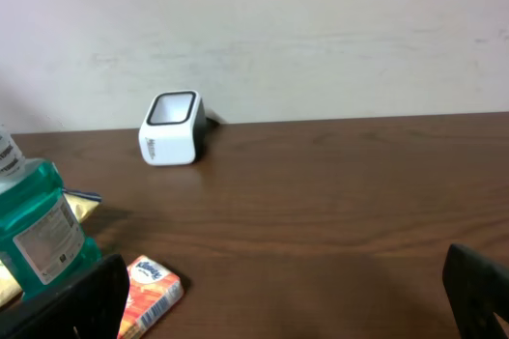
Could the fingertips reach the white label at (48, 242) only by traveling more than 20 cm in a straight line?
Yes
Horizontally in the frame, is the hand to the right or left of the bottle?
Right
